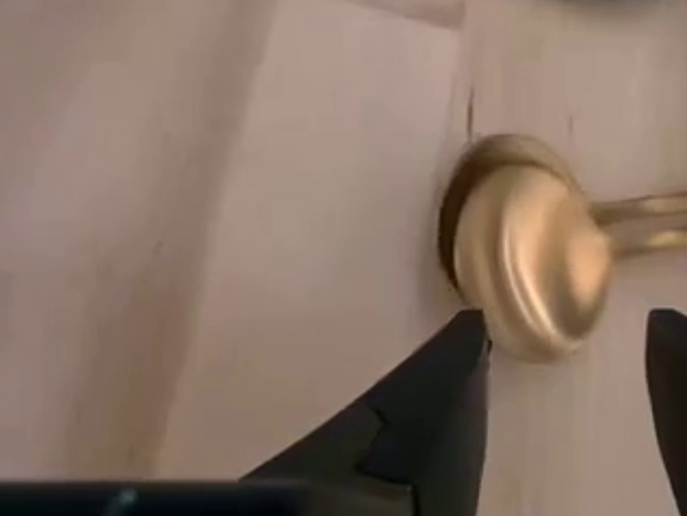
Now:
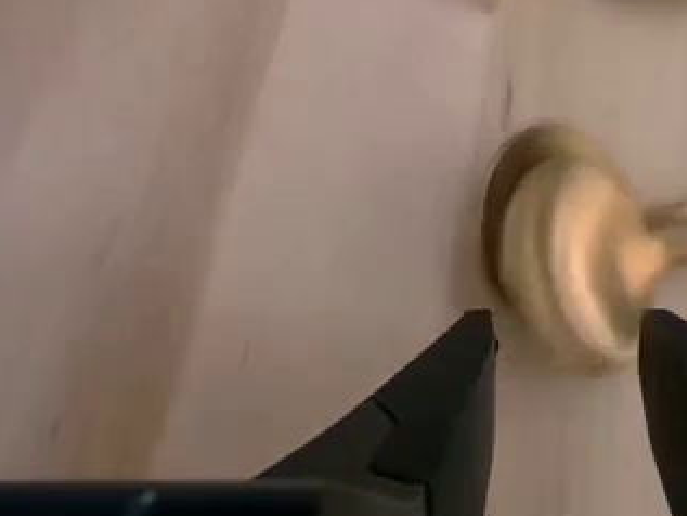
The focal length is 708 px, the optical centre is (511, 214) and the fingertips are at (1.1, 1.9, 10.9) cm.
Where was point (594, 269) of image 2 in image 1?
[542, 265]
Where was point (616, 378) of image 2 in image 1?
[563, 366]
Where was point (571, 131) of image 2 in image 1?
[524, 138]
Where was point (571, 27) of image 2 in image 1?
[533, 38]
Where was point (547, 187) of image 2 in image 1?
[498, 192]
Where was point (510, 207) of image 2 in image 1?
[463, 211]
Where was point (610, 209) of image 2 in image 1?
[559, 209]
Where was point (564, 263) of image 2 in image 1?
[512, 260]
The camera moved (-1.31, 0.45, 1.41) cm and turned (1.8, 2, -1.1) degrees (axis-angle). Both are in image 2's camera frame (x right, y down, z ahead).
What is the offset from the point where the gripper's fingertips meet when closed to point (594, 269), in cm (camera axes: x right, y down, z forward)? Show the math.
Same point in image 1: (542, 265)
Lens distortion: small
With the camera's turn undone = (542, 265) rotated by (-1.8, -2, 1.1) degrees = (516, 288)
Disparity in x = 516 - 594 = -78 px
Pixels from centre = 516 - 511 = 5 px
Depth = (focal length · move right - pixels from centre · move ahead) / disparity = (708 · (-1.31) - 5 · 1.41) / (-78) = (-927.48 - 7.05) / (-78) = -934.53 / (-78) = 12.0 cm
Right of the camera = (x - centre x) · depth / focal length = (594 - 511) · 12.0 / 708 = 1.4 cm
Down from the camera = (y - centre y) · depth / focal length = (269 - 214) · 12.0 / 708 = 0.9 cm
Offset = (right, down, depth) - fingertips = (1.4, 0.9, 12.0) - (1.1, 1.9, 10.9) = (0.3, -1.0, 1.1) cm
Is that point where the fingertips would close? maybe
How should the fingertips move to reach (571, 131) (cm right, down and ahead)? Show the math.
Same point in image 1: (524, 138)
Lens distortion: small
With the camera's turn undone = (524, 138) rotated by (-1.8, -2, 1.1) degrees = (501, 160)
Disparity in x = 501 - 571 = -70 px
Pixels from centre = 501 - 511 = -10 px
Depth = (focal length · move right - pixels from centre · move ahead) / disparity = (708 · (-1.31) - (-10) · 1.41) / (-70) = (-927.48 - (-14.1)) / (-70) = -913.38 / (-70) = 13.0 cm
Right of the camera = (x - centre x) · depth / focal length = (571 - 511) · 13.0 / 708 = 1.1 cm
Down from the camera = (y - centre y) · depth / focal length = (131 - 214) · 13.0 / 708 = -1.5 cm
Offset = (right, down, depth) - fingertips = (1.1, -1.5, 13.0) - (1.1, 1.9, 10.9) = (0.0, -3.4, 2.1) cm
Is that point where the fingertips would close? no
